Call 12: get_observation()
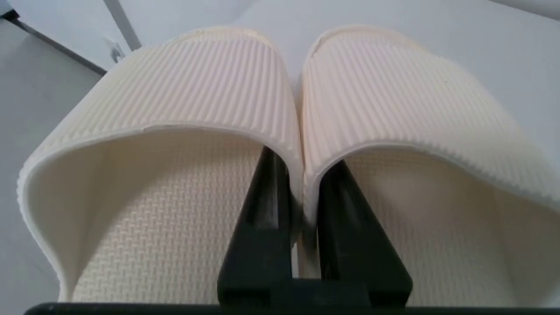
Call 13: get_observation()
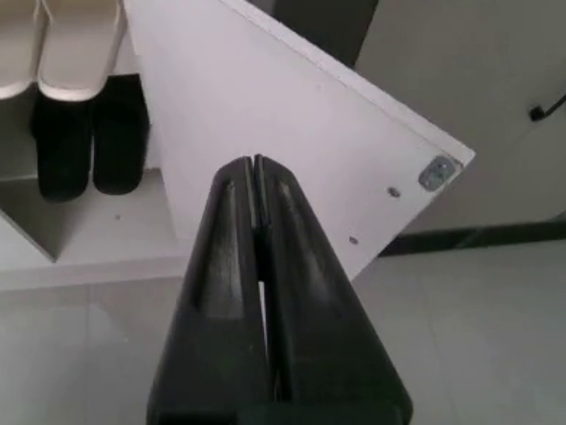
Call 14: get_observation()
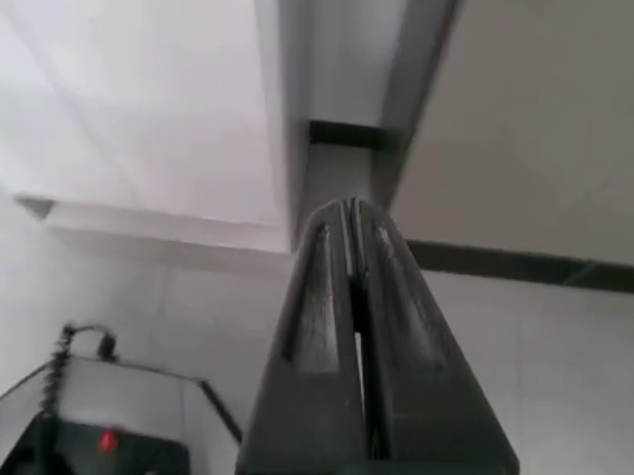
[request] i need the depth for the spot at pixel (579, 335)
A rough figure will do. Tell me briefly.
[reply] 111 cm or so.
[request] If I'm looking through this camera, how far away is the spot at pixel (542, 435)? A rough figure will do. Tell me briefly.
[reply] Around 107 cm.
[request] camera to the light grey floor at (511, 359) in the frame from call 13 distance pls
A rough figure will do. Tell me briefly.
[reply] Around 116 cm.
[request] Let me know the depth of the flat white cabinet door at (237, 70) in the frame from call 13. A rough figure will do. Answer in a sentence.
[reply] The flat white cabinet door at (237, 70) in the frame from call 13 sits about 34 cm away.
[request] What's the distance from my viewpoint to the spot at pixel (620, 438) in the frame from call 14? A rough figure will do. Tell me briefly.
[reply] 108 cm from the camera.
